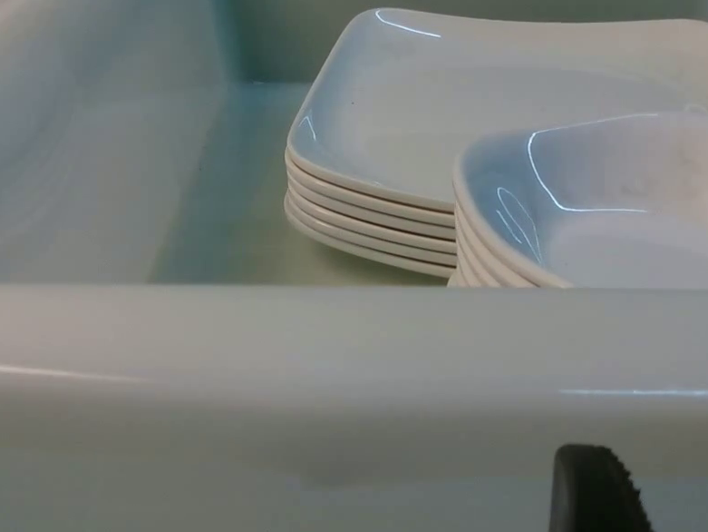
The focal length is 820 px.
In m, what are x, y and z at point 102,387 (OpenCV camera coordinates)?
(-0.039, 0.019, 0.128)

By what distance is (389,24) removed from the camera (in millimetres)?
517

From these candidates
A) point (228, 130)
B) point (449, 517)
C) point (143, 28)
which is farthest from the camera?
point (228, 130)

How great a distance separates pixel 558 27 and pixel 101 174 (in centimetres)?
30.2

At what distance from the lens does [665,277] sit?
26.9 cm

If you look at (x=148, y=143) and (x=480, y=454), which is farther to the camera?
(x=148, y=143)

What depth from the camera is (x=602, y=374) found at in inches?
4.81

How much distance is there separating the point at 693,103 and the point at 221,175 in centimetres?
27.0

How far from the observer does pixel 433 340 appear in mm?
129

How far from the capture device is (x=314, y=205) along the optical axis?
0.37 m

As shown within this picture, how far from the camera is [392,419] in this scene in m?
0.12

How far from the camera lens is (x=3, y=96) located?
275 mm

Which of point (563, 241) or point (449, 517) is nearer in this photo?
point (449, 517)

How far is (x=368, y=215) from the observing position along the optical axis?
0.35 m

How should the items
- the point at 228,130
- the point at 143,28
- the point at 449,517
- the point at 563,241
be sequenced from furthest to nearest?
the point at 228,130
the point at 143,28
the point at 563,241
the point at 449,517

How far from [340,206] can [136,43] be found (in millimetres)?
135

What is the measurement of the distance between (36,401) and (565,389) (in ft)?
0.27

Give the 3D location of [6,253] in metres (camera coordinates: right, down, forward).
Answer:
(-0.112, -0.004, 0.272)

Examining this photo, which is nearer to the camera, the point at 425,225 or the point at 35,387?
the point at 35,387

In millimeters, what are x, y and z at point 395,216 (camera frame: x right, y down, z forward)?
(18, -21, 349)

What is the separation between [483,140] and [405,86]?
190 millimetres

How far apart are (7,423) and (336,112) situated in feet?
1.05

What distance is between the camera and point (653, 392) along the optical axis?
4.71 inches
